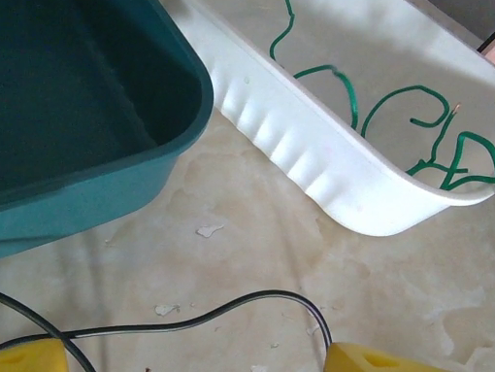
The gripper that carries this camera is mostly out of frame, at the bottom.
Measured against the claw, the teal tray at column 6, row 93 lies left.
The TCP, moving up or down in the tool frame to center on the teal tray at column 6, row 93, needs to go 4 centimeters up.
